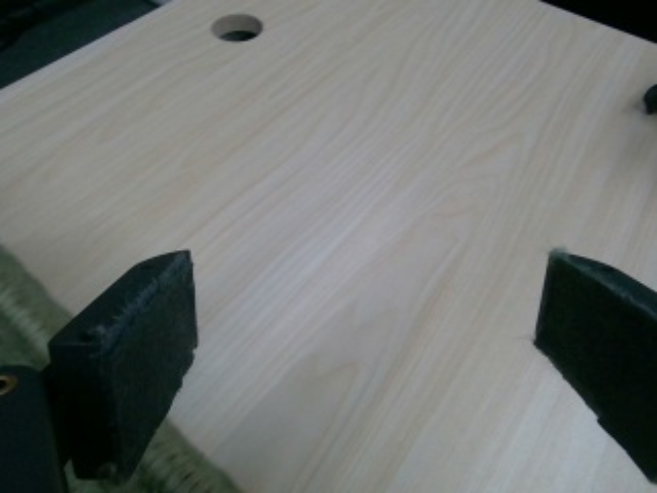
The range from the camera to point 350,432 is 23 cm.
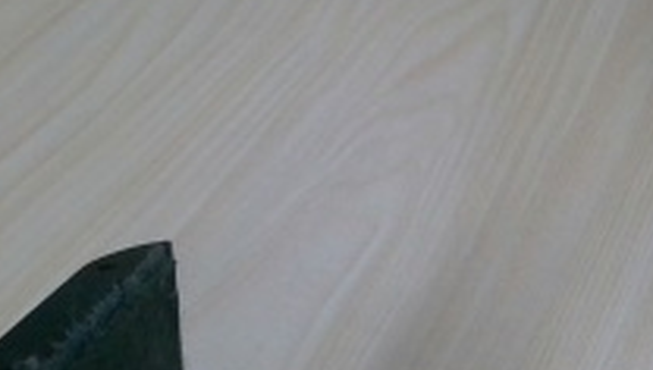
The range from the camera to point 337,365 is 22 cm.
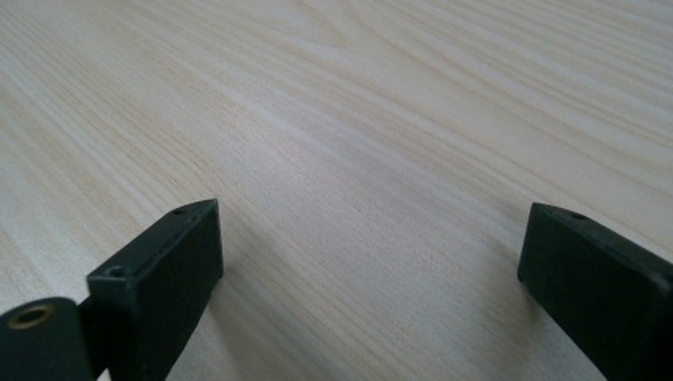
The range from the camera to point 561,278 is 7 cm.
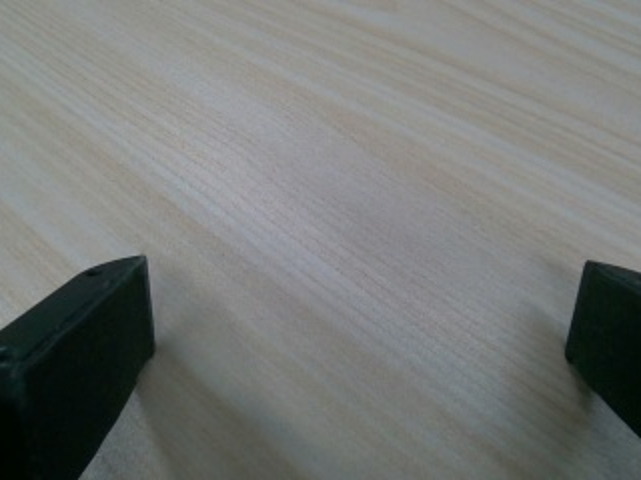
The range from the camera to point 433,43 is 14 cm.
